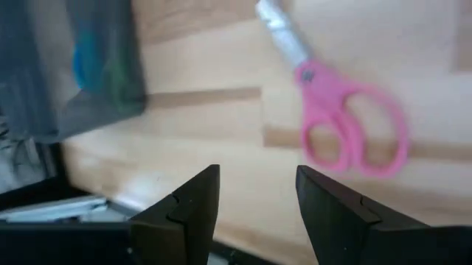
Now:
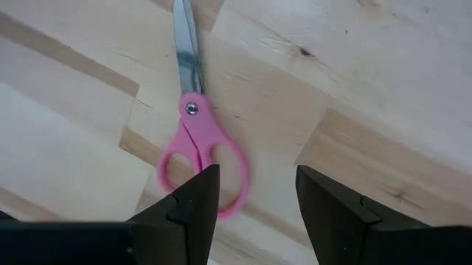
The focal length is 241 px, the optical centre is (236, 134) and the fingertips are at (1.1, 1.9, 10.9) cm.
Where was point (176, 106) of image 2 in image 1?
[294, 85]
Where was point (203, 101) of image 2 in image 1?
[316, 65]
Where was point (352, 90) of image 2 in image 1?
out of view
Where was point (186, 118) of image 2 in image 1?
[306, 87]
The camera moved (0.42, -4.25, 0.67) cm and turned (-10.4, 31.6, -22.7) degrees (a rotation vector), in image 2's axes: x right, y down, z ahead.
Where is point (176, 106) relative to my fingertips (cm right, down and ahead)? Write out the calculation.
Same point in image 1: (294, 85)
Lens distortion: small
Corrected for the turn = (294, 85) rotated by (10.4, -31.6, 22.7) degrees = (185, 38)
Disparity in y = 38 - 106 = -68 px
Pixels from centre = 38 - 134 = -96 px
Depth = (focal length * move down - pixels from centre * move ahead) / disparity = (241 * (-4.25) - (-96) * 0.67) / (-68) = (-1024.25 - (-64.32)) / (-68) = -959.93 / (-68) = 14.1 cm
Right of the camera = (x - centre x) * depth / focal length = (176 - 236) * 14.1 / 241 = -3.5 cm
Down from the camera = (y - centre y) * depth / focal length = (106 - 134) * 14.1 / 241 = -1.6 cm
Offset = (right, down, depth) - fingertips = (-3.5, -1.6, 14.1) - (1.1, 1.9, 10.9) = (-4.6, -3.5, 3.2) cm
Between the fingers? no
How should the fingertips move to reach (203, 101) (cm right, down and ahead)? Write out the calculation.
Same point in image 1: (316, 65)
Lens distortion: small
Corrected for the turn = (316, 65) rotated by (10.4, -31.6, 22.7) degrees = (213, 31)
Disparity in y = 31 - 101 = -70 px
Pixels from centre = 31 - 134 = -103 px
Depth = (focal length * move down - pixels from centre * move ahead) / disparity = (241 * (-4.25) - (-103) * 0.67) / (-70) = (-1024.25 - (-69.01)) / (-70) = -955.24 / (-70) = 13.6 cm
Right of the camera = (x - centre x) * depth / focal length = (203 - 236) * 13.6 / 241 = -1.9 cm
Down from the camera = (y - centre y) * depth / focal length = (101 - 134) * 13.6 / 241 = -1.9 cm
Offset = (right, down, depth) - fingertips = (-1.9, -1.9, 13.6) - (1.1, 1.9, 10.9) = (-3.0, -3.8, 2.7) cm
Between the fingers? no
